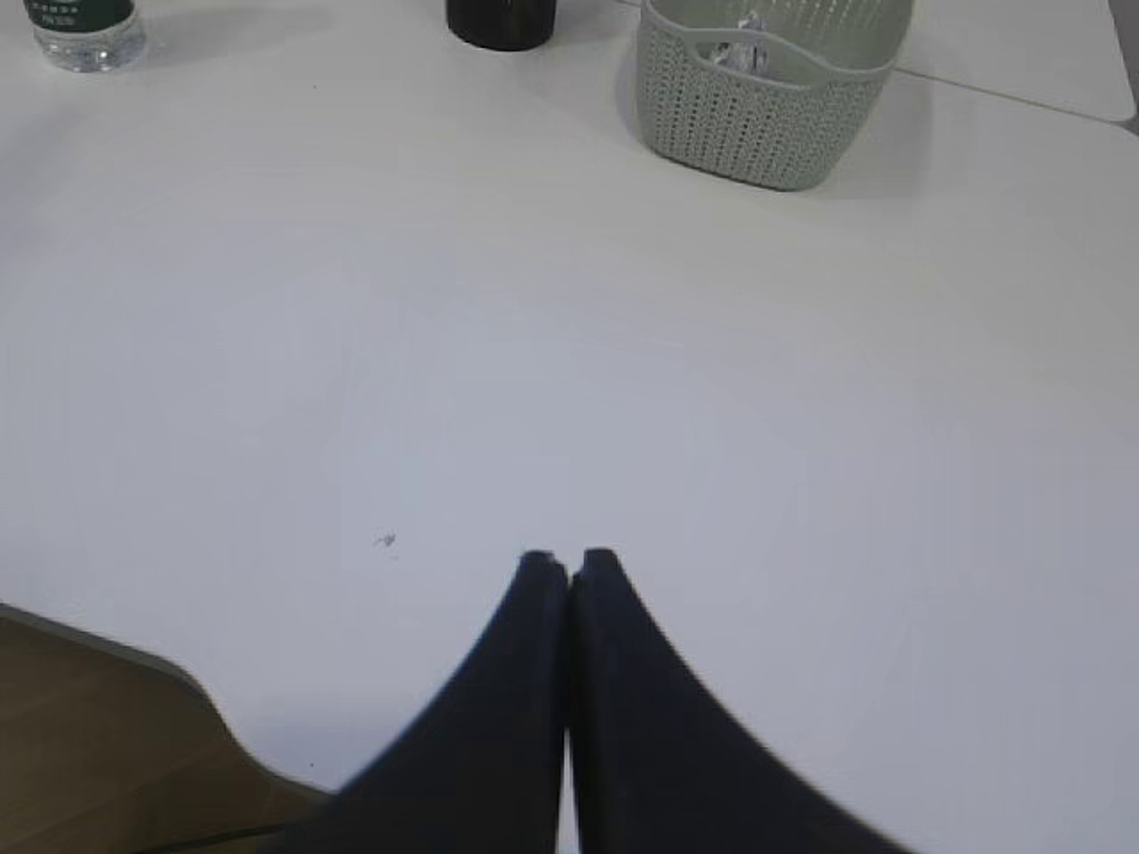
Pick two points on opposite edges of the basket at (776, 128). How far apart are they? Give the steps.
Real size ~ 13.7 cm
Edges: (638, 95), (878, 95)
Size in pixels = 878 - 638 = 240 px
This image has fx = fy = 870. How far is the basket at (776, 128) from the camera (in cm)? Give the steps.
Depth = focal length * real size / size in pixels = 870 * 13.7 / 240 = 49.7 cm
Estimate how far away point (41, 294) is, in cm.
42.7
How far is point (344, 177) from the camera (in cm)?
50.9
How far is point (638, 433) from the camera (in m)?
0.412
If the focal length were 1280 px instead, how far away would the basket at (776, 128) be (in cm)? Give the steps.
Depth = focal length * real size / size in pixels = 1280 * 13.7 / 240 = 73.1 cm
